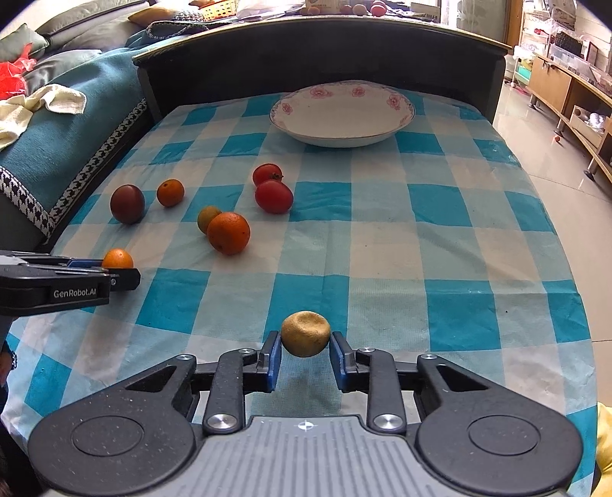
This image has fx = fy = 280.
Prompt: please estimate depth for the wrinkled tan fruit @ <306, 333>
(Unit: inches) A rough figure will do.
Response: 5 inches

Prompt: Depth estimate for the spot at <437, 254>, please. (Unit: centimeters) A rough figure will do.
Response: 20 centimeters

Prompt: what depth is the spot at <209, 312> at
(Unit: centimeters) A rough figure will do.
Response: 20 centimeters

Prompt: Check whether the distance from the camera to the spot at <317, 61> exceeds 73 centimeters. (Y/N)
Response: N

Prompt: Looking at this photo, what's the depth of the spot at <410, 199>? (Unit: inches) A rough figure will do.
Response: 9 inches

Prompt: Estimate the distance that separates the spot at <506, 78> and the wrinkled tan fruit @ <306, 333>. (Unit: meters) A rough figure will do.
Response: 2.58 meters

